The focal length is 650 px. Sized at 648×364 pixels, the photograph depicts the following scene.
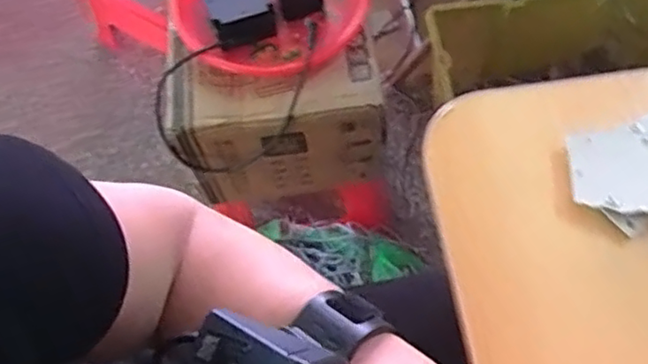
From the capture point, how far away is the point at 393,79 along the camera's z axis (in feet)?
3.93

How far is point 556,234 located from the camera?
411 mm

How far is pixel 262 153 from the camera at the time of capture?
30.50 inches

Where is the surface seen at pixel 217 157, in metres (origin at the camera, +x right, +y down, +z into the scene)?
(-0.128, -0.031, 0.791)

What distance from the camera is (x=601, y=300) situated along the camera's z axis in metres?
0.40

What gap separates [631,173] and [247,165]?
48.8 centimetres

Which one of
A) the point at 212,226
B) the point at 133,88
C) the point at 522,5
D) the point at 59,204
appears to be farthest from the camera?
the point at 133,88

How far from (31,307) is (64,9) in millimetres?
1317

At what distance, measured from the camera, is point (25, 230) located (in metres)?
0.26

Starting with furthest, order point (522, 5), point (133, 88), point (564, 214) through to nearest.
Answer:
point (133, 88), point (522, 5), point (564, 214)

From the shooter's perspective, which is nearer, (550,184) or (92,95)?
(550,184)

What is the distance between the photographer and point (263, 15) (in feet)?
2.50

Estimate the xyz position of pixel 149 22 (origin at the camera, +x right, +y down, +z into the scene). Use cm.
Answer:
(-35.8, -33.0, 132.4)

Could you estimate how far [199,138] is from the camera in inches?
29.71

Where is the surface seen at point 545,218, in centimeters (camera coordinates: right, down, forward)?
(14.4, 2.3, 41.4)

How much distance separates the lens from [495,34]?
3.611 feet

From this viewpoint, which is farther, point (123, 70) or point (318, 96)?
point (123, 70)

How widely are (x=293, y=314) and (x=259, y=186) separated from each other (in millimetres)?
565

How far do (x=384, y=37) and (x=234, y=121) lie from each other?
0.68 m

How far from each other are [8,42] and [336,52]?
1.10 metres

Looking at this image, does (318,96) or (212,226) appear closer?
(212,226)

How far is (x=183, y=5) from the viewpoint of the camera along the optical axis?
814 millimetres

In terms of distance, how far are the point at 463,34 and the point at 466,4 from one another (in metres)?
0.05
